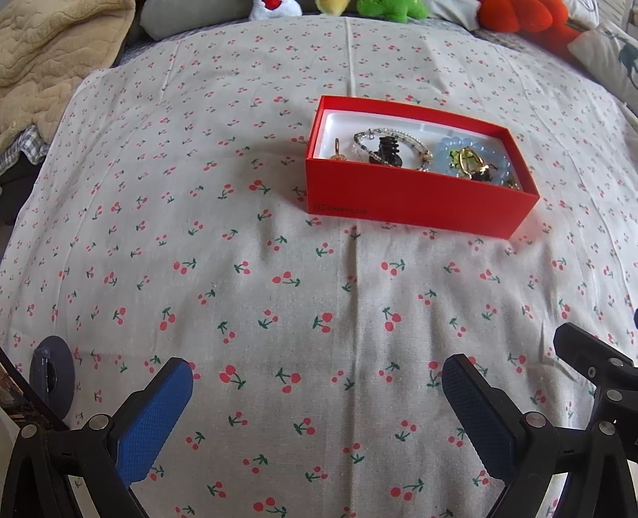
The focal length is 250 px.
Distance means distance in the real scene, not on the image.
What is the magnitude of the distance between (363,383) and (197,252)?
0.507 feet

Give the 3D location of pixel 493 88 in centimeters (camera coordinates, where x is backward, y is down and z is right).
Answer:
(-33.6, -28.4, 27.3)

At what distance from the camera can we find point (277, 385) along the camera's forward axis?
6.56 inches

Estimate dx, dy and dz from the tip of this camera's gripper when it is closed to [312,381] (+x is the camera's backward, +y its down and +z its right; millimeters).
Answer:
(-37, 33, -4)

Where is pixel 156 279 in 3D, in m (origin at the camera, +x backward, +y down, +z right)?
(-0.204, 0.009, -0.128)

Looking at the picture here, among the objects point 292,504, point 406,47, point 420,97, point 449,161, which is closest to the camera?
point 292,504

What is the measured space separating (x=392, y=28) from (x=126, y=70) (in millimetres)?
526

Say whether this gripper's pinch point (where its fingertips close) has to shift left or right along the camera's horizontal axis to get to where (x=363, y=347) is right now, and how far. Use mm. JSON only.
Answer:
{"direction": "right", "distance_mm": 28}

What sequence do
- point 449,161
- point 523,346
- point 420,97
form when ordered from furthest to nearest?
1. point 420,97
2. point 449,161
3. point 523,346

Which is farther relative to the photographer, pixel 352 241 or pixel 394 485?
pixel 352 241

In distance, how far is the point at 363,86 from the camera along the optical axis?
320mm

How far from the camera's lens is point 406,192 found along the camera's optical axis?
19.6 centimetres

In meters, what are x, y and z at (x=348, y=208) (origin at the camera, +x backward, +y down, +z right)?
(-0.220, -0.045, 0.022)

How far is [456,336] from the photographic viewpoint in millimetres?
179

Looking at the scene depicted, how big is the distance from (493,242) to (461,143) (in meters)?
0.091

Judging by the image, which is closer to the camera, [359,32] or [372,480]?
[372,480]

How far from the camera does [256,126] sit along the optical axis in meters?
0.293

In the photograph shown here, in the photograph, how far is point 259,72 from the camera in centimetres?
35.3

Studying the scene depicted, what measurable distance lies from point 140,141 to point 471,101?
450 mm

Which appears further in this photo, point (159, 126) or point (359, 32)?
point (359, 32)

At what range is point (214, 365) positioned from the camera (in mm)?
173

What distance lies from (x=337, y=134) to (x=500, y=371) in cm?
22.2

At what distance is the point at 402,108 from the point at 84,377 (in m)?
0.358

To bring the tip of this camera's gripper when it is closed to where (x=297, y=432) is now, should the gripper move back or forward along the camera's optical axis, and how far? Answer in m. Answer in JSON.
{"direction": "forward", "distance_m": 0.019}

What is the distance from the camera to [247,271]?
205 millimetres

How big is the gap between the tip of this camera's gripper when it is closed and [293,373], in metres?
0.052

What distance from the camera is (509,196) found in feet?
0.583
